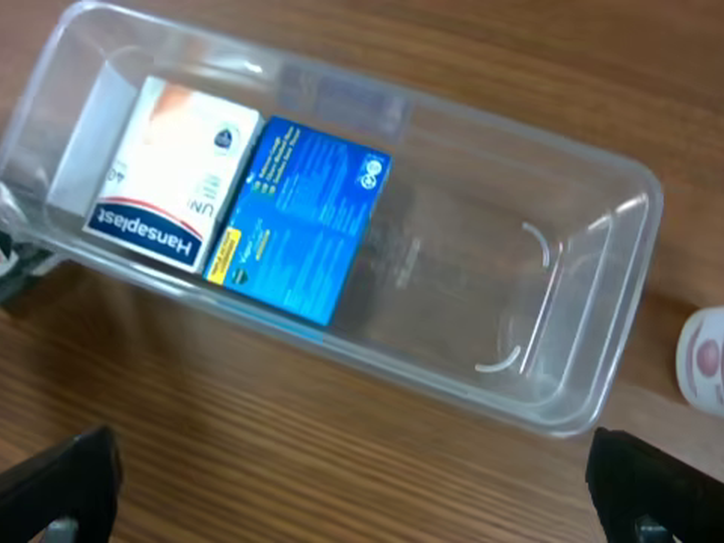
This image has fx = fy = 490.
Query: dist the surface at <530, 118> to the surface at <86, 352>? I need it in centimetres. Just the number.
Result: 34.2
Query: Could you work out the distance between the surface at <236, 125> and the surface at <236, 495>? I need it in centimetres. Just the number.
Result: 23.3
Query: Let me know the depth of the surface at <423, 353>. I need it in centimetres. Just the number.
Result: 31.5
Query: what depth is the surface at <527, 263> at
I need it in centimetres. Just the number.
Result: 31.8
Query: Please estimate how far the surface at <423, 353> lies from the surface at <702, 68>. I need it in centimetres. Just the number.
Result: 27.3
